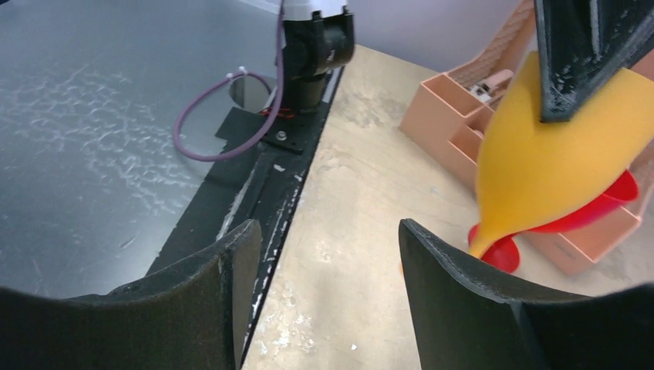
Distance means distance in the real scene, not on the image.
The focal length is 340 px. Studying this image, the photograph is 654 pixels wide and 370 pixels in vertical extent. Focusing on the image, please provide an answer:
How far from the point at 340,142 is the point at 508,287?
43.7 centimetres

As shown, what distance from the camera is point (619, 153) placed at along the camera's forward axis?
0.173m

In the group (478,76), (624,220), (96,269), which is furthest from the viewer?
(478,76)

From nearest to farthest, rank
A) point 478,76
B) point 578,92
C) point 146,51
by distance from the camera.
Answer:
1. point 578,92
2. point 146,51
3. point 478,76

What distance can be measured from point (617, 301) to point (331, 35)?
413 mm

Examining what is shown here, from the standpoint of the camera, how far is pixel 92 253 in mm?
314

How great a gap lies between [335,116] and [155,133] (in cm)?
25.8

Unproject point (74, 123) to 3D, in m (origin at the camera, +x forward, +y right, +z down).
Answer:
(0.397, -0.311, -0.080)

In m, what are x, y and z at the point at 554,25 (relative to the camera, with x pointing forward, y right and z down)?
(0.171, 0.114, -0.086)

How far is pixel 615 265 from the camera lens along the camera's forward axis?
1.580 feet

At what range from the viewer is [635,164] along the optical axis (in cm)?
58.1

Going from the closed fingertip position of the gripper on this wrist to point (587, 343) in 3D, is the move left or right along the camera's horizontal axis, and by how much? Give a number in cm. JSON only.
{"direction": "right", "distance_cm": 3.5}

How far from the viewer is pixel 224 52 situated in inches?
21.74

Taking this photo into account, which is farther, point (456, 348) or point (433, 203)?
point (433, 203)

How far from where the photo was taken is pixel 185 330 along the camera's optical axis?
7.3 cm

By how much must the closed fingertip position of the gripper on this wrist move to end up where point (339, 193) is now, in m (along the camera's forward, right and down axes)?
(0.291, 0.010, -0.012)

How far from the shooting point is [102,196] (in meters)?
0.350

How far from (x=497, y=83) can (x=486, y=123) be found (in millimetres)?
210

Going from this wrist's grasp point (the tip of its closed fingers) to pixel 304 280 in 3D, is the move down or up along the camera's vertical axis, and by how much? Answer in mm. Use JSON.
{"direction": "down", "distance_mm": 80}

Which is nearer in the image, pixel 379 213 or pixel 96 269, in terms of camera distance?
pixel 96 269

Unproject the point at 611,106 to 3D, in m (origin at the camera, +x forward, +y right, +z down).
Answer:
(0.167, 0.140, -0.042)

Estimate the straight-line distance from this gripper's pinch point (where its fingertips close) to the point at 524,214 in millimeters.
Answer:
126

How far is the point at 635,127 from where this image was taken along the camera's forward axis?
167mm

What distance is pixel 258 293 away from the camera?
33.5 centimetres

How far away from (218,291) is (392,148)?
45.5cm

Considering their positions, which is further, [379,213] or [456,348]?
[379,213]

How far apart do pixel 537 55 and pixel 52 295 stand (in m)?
0.402
